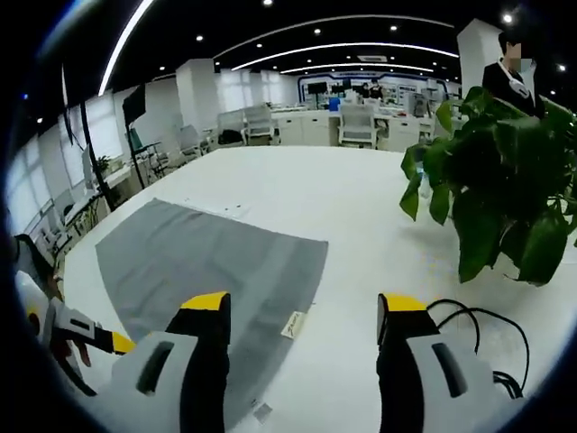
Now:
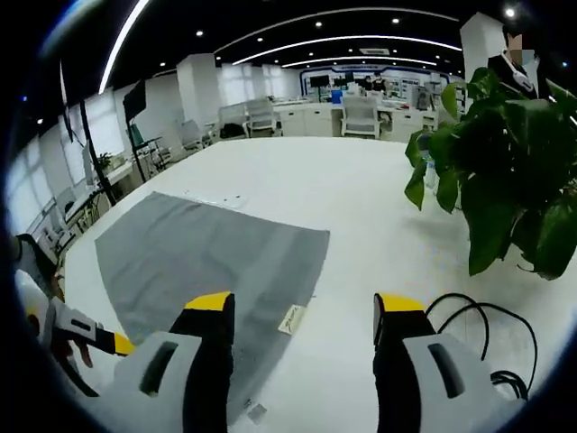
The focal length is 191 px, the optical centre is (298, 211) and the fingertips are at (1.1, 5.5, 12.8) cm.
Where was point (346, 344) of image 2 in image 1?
[346, 347]
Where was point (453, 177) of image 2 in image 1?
[445, 191]
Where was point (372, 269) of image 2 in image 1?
[371, 276]
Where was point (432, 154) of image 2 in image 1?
[426, 169]
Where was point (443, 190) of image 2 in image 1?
[435, 205]
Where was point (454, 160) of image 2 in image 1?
[448, 174]
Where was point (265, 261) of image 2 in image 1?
[267, 269]
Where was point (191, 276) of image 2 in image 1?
[195, 283]
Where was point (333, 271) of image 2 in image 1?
[332, 279]
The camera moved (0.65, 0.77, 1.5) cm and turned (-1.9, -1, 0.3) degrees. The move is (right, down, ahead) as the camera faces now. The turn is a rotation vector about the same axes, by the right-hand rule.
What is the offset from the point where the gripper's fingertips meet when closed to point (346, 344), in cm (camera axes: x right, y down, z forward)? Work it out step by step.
In image 1: (346, 347)
Lens distortion: too large to triangulate
Estimated depth ≈ 16.5 cm
Right of the camera ≈ 5.1 cm
Down from the camera ≈ 14.4 cm
From the fingertips = (right, down, depth) - fingertips = (5.1, 14.4, 16.5) - (1.1, 5.5, 12.8) = (4.0, 8.9, 3.7) cm
Between the fingers? no
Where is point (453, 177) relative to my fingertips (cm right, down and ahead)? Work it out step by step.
In image 1: (445, 191)
Lens distortion: too large to triangulate
Estimated depth ≈ 17.8 cm
Right of the camera ≈ 19.2 cm
Down from the camera ≈ -4.2 cm
From the fingertips = (right, down, depth) - fingertips = (19.2, -4.2, 17.8) - (1.1, 5.5, 12.8) = (18.1, -9.7, 5.0) cm
Between the fingers? no
